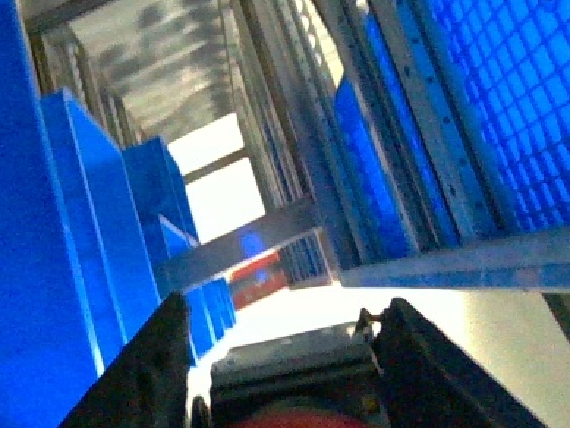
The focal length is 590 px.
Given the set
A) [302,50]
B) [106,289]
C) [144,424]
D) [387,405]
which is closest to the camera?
[144,424]

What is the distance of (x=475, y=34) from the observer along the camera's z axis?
49.8 cm

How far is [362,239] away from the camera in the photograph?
998 millimetres

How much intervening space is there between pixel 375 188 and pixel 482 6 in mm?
460

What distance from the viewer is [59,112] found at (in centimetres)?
69.9

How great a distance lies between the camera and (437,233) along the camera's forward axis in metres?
0.67

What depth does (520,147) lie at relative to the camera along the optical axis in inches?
18.98

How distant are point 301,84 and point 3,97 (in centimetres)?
63.5

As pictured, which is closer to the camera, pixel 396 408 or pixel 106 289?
pixel 396 408

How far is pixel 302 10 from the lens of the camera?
1.06 metres

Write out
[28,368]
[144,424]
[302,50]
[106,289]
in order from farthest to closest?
1. [302,50]
2. [106,289]
3. [28,368]
4. [144,424]

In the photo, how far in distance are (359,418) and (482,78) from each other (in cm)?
46.9

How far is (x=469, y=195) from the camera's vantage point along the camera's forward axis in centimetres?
52.3

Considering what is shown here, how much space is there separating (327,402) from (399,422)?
1.1 centimetres

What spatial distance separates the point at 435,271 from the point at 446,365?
50.5 centimetres

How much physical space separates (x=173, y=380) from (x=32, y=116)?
0.51 meters

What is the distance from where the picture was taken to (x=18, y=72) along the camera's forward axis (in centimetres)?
53.5

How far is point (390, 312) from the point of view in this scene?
0.330ft

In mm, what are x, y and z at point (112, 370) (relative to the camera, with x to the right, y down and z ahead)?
(-23, 21, 77)

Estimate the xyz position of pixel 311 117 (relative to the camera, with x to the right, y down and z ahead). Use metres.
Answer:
(0.047, -0.177, 1.078)

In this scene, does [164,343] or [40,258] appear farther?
[40,258]

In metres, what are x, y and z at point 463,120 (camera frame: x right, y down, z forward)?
(0.157, -0.083, 0.530)

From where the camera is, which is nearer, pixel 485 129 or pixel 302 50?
pixel 485 129
